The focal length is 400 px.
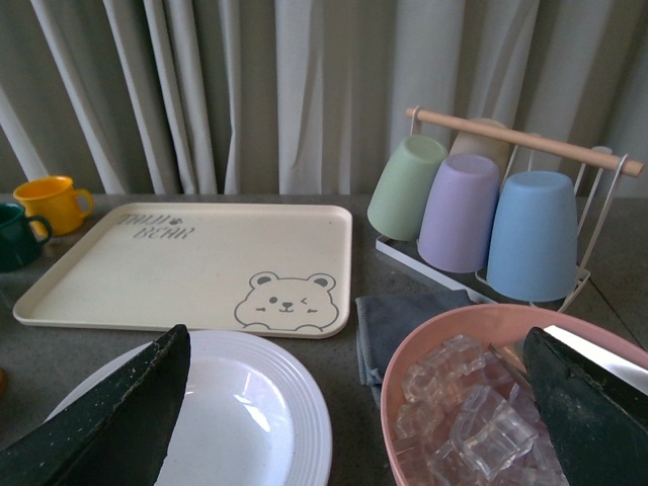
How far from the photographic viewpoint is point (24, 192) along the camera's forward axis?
0.58 metres

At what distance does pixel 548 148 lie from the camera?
1.279 ft

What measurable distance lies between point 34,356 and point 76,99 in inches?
15.57

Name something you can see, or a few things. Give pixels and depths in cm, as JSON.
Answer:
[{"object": "plate", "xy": [244, 419], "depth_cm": 33.0}]

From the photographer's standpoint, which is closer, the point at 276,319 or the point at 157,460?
the point at 157,460

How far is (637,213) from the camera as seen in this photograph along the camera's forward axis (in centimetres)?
62.1

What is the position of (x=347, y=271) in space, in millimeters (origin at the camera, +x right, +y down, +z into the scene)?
(29, 29, 491)

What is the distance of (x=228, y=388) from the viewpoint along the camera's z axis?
34.7 cm

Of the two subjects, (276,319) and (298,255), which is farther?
(298,255)

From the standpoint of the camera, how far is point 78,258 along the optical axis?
1.769 feet

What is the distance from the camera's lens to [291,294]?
1.537ft

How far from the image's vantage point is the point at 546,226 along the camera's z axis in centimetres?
33.9

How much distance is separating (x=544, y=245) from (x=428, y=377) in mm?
162

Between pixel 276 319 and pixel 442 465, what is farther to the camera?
pixel 276 319

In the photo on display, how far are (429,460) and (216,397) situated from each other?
19.0cm

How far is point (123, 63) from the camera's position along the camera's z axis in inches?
22.17

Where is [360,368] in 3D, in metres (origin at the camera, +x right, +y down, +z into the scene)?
(0.034, 0.112, 0.373)

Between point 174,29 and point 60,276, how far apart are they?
0.36 meters
